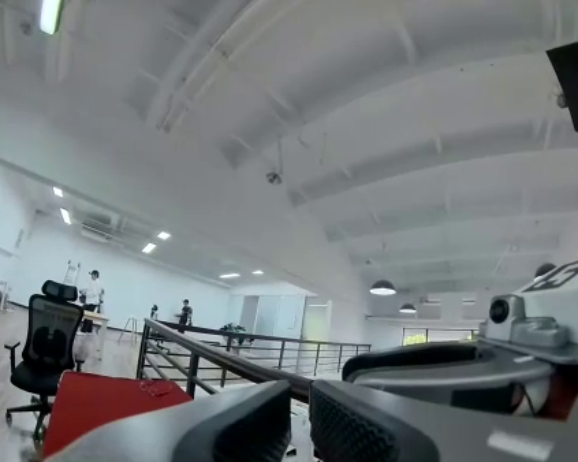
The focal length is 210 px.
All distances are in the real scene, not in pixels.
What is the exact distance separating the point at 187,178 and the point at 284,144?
52.71 inches

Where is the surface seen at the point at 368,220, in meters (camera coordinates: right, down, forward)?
(1.615, -0.246, 4.125)

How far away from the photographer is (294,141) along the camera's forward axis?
2.744 metres

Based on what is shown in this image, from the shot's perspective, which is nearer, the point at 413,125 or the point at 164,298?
the point at 413,125

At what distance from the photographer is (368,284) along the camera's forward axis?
581.7 centimetres

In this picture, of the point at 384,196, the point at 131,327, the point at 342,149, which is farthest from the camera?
the point at 131,327

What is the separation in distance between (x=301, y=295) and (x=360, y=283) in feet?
6.534

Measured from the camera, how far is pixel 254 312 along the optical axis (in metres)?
4.856

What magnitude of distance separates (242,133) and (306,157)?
94.4 centimetres

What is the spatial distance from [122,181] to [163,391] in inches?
86.18

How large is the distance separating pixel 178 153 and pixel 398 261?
493.4cm

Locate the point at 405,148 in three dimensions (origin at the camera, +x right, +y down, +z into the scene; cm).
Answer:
(152.3, -115.9, 255.3)

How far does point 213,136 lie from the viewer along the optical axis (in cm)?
266.3

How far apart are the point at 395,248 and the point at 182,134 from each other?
15.602 feet

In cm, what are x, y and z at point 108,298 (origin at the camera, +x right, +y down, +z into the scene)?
(-451.0, 145.0, 396.6)

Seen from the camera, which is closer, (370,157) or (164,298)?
(370,157)

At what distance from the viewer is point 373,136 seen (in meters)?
2.510

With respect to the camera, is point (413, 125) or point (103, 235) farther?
point (103, 235)

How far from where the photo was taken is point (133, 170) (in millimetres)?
2038

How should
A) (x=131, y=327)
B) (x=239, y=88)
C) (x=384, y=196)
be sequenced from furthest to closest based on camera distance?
(x=131, y=327) → (x=384, y=196) → (x=239, y=88)

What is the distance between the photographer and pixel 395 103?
206.6cm

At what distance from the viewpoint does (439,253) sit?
414.4 cm

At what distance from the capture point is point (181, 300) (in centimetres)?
483.8
